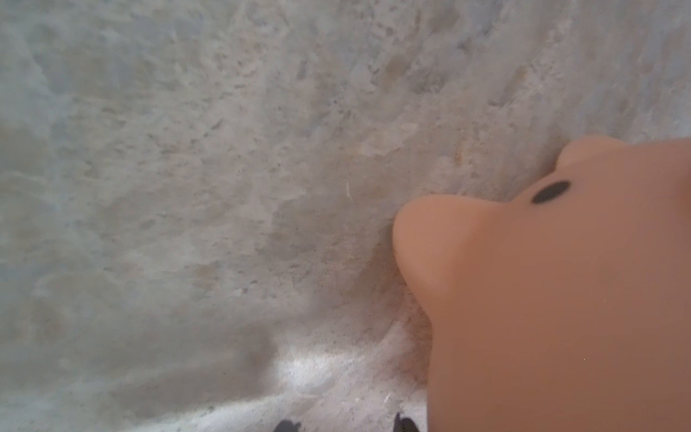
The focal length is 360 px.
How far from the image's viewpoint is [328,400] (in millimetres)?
109

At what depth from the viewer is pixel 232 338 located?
0.300 feet

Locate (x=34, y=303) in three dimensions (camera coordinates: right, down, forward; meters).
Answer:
(-0.063, 0.017, 0.074)

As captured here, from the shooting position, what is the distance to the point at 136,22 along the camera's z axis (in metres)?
0.068

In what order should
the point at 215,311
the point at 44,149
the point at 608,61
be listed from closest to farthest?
1. the point at 44,149
2. the point at 215,311
3. the point at 608,61

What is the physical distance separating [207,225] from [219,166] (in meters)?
0.013

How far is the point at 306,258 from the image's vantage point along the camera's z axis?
3.66 inches

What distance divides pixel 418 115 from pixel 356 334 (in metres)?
0.060

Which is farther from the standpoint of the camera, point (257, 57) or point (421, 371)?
point (421, 371)

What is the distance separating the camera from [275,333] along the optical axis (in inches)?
3.77

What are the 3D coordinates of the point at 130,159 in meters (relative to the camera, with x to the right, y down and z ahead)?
(-0.043, -0.010, 0.073)

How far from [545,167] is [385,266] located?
0.061 metres

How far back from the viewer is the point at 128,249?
7.7 centimetres

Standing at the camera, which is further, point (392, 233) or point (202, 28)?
point (392, 233)

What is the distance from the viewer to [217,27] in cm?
7.2

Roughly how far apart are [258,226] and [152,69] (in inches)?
1.44

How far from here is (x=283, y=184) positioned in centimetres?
8.6

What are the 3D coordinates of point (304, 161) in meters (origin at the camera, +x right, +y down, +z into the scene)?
(-0.010, -0.012, 0.086)

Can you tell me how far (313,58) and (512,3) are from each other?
0.056 metres

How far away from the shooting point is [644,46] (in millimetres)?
117

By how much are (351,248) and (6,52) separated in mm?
76

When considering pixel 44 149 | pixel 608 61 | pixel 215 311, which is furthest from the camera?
pixel 608 61
